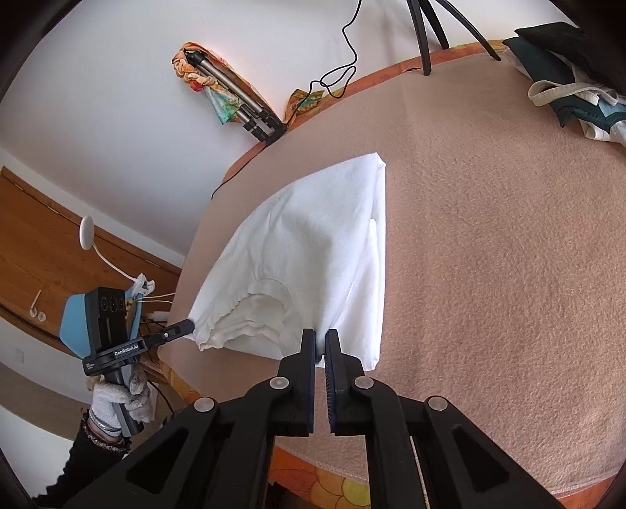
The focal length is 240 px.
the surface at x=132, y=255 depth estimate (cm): 133
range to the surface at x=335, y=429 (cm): 6
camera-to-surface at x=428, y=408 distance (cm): 6
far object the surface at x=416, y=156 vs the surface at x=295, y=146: surface at x=295, y=146
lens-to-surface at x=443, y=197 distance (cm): 17
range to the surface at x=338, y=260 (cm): 15
